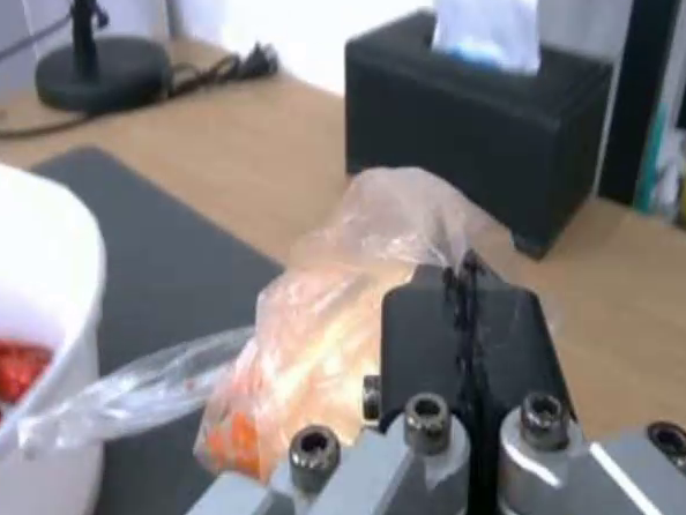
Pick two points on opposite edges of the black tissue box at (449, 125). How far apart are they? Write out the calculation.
Physical size ≈ 22.5 cm
Endpoints: (346, 96), (595, 166)
Size in pixels = √((595 - 346)² + (166 - 96)²) = 259 px
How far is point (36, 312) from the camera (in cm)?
32.1
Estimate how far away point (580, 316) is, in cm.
40.0
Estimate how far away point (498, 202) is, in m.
0.45
